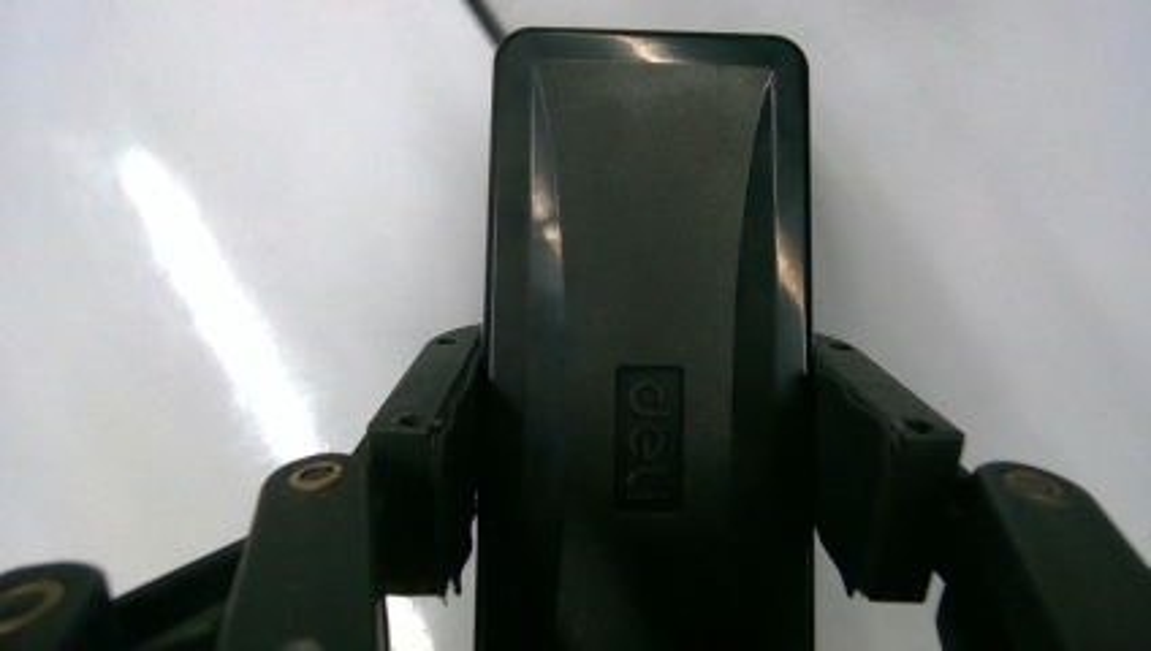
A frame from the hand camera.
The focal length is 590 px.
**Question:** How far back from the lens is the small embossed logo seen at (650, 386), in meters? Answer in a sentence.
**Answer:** From the viewpoint of this photo, the small embossed logo seen at (650, 386) is 0.076 meters away.

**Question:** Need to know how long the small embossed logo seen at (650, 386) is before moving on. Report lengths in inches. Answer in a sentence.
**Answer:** In the real world, the longest dimension of the small embossed logo seen at (650, 386) is about 0.7 inches.

